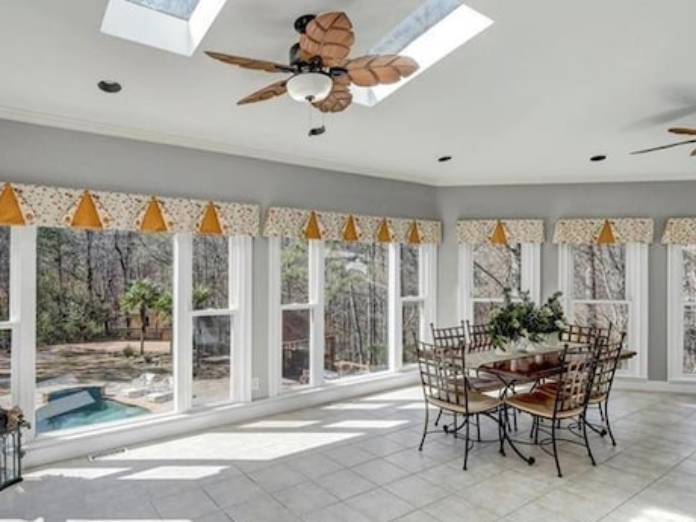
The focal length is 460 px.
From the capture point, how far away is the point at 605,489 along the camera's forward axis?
361 centimetres

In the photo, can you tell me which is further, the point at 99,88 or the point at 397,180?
the point at 397,180

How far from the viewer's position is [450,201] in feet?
23.1

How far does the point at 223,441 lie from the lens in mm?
4266

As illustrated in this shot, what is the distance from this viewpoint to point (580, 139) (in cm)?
570

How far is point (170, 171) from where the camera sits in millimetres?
4442

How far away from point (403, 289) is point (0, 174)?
16.2 feet

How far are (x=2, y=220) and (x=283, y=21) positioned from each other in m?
2.65

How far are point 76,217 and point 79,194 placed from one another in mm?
200

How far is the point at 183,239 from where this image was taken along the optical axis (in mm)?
4520

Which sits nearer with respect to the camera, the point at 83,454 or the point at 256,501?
the point at 256,501

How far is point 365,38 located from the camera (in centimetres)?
356

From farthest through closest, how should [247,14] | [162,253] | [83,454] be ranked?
[162,253] > [83,454] > [247,14]

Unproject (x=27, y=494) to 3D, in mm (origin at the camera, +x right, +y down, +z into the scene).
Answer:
(-2330, 1697, 3071)

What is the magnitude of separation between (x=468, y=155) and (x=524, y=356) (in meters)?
2.69

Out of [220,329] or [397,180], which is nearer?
[220,329]

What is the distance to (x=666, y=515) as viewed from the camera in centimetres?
325

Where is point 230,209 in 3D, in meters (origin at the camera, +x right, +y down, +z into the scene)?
(-1.24, -0.54, 4.72)

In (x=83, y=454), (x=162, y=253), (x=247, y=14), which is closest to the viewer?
(x=247, y=14)

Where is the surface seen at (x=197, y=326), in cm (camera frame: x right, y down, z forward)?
(-158, 68, 465)

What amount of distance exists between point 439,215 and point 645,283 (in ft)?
9.45

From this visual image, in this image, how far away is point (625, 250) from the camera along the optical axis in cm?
686

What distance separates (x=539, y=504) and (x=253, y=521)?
1.99 m
